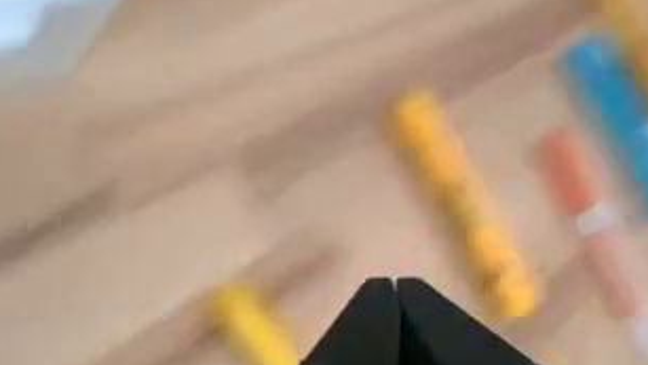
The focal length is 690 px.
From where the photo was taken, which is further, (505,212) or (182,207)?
(505,212)

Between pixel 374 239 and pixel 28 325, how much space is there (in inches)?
5.89

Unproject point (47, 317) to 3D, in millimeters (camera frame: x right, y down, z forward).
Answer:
(-98, 48, 243)

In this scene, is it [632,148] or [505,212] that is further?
[632,148]

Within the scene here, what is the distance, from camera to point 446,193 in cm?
33.3

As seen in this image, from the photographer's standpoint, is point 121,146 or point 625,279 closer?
point 121,146

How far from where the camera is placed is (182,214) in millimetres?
277

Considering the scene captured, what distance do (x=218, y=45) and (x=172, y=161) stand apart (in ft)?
0.199

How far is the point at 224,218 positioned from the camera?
285 millimetres

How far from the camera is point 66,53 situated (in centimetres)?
25.5

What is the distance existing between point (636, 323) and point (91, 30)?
318mm

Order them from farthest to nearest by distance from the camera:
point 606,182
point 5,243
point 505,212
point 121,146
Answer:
point 606,182, point 505,212, point 121,146, point 5,243

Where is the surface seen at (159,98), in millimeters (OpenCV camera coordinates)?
(-69, -35, 288)

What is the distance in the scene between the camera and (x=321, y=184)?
1.019 ft

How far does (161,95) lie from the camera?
0.945 feet

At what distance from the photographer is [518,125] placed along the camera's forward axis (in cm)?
37.9

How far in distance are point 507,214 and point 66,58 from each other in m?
0.225

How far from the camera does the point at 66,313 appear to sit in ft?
0.808

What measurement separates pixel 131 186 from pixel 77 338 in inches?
2.42

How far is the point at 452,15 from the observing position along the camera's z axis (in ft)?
1.252

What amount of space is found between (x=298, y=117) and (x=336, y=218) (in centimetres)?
5.0

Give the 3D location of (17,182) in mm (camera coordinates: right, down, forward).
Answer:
(-112, 0, 252)

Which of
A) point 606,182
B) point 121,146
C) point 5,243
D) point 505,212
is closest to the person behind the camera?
point 5,243
